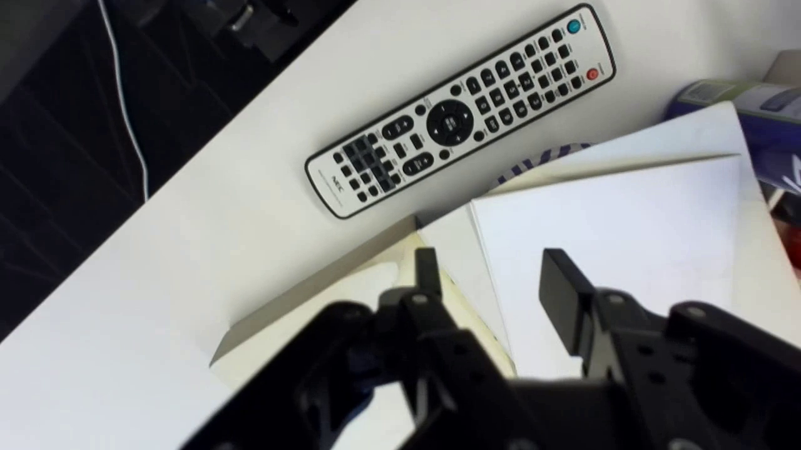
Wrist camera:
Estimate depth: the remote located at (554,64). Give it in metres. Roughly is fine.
0.29 metres
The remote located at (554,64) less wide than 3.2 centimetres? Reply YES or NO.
NO
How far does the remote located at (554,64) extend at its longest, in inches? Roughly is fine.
8 inches
